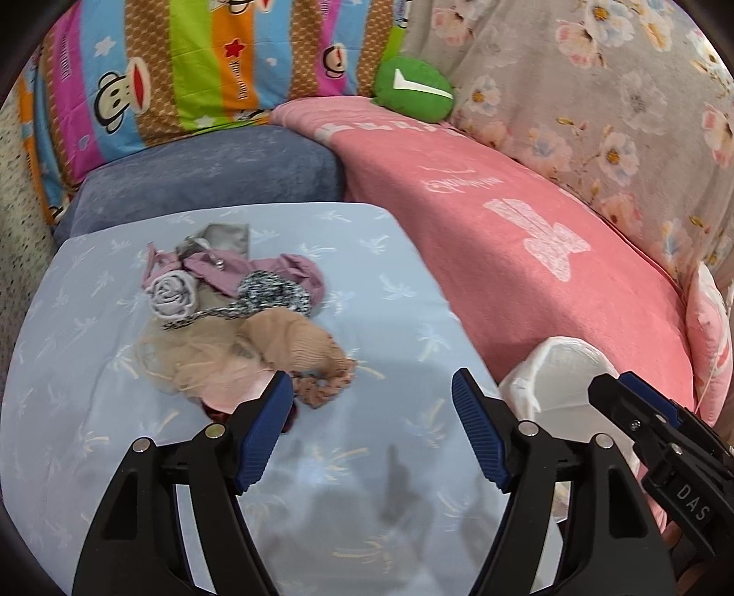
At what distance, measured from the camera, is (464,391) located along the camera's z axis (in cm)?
10.1

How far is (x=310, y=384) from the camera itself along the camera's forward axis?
0.764 feet

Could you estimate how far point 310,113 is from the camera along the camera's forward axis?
0.75 meters

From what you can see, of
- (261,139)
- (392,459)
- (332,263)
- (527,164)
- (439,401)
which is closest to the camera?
(392,459)

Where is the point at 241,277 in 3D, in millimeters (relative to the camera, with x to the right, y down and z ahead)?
(-132, -22, 261)

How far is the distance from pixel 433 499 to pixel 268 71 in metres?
1.09

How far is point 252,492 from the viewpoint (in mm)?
170

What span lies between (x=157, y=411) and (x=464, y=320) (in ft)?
1.62

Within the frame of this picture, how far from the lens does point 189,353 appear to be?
0.19 metres

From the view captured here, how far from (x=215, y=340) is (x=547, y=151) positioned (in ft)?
3.66

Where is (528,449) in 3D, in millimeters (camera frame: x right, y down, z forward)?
(44, 43, 63)

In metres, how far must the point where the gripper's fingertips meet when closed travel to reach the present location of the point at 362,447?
0.12

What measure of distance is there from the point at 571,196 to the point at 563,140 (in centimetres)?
20.5

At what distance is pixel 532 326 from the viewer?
0.41 metres

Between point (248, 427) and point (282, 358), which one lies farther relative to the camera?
point (282, 358)

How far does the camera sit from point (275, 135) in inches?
28.44

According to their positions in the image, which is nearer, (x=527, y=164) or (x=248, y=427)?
(x=248, y=427)

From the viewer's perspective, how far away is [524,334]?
41.9 cm

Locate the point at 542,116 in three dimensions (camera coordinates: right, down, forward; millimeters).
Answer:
(605, -655, 713)

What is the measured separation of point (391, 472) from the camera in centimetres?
20.5

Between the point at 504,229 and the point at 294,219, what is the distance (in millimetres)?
350

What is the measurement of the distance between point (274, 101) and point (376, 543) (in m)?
1.14

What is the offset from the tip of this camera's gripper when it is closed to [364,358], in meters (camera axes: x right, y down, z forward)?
(-0.008, 0.024, 0.148)

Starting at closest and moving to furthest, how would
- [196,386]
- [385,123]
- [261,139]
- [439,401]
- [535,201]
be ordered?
[196,386] < [439,401] < [535,201] < [261,139] < [385,123]

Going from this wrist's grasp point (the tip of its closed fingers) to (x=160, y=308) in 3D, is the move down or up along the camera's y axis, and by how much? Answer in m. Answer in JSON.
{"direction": "up", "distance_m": 0.027}

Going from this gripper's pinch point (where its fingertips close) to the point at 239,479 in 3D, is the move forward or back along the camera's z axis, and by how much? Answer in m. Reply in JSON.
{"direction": "back", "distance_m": 0.072}
